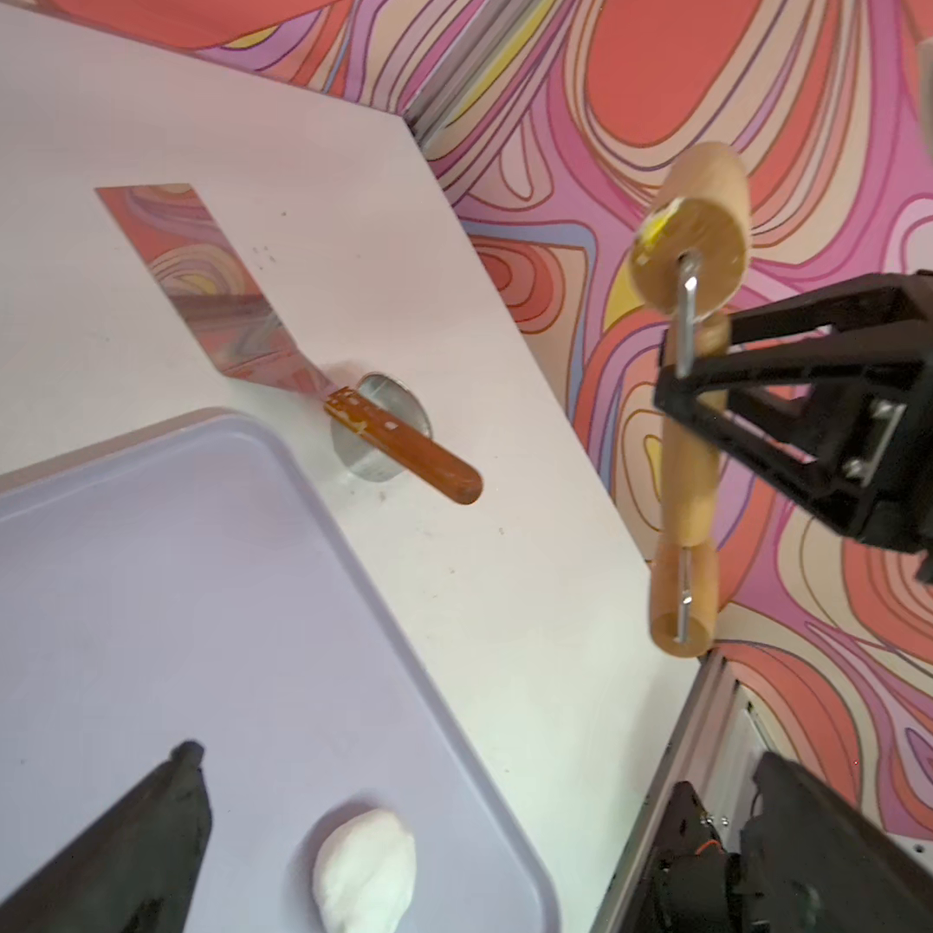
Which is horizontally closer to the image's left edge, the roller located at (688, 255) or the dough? The dough
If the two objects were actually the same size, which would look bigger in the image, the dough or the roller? The roller
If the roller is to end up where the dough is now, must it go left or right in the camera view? Left
